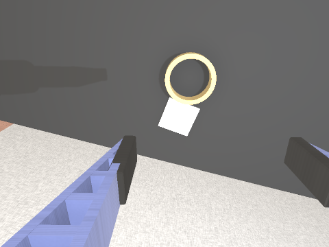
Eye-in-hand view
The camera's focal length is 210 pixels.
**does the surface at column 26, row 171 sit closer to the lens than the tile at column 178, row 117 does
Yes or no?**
no

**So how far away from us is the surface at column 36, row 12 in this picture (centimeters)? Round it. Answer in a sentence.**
The surface at column 36, row 12 is at a depth of 37cm.

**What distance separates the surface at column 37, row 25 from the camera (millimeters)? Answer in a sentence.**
The surface at column 37, row 25 is at a depth of 379mm.

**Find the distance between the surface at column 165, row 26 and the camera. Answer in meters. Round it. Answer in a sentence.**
Along the camera's viewing axis, the surface at column 165, row 26 is 0.37m out.

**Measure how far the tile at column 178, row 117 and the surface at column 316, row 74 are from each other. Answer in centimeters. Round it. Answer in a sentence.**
The real-world distance between the tile at column 178, row 117 and the surface at column 316, row 74 is approximately 27cm.

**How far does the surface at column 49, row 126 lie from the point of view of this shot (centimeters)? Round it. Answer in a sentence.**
The depth of the surface at column 49, row 126 is 46cm.

